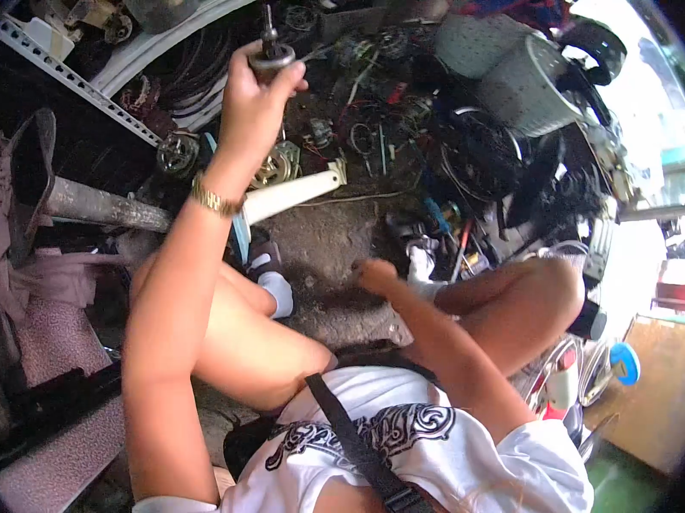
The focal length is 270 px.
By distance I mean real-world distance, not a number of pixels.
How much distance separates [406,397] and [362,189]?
56.8 centimetres

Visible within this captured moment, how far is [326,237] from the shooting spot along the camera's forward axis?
0.728 m

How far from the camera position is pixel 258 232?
2.237 ft

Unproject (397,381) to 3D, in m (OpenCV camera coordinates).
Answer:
(0.080, 0.177, 0.341)

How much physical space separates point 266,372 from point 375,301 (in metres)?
0.449

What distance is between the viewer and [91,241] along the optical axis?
1.614 ft

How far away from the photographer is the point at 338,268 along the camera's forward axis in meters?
0.728

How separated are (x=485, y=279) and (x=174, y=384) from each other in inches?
19.20

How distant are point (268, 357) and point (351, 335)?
406mm

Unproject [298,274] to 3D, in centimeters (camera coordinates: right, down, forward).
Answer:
(-12.1, 5.1, 72.7)

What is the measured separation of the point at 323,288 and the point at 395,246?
229 millimetres

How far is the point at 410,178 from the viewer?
72.4 centimetres

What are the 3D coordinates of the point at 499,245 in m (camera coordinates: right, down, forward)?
(0.511, -0.034, 0.752)

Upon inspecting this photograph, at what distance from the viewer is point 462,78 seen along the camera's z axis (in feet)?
2.085

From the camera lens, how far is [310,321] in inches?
28.46

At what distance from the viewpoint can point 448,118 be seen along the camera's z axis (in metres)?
0.672

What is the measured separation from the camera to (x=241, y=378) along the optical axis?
32.4cm
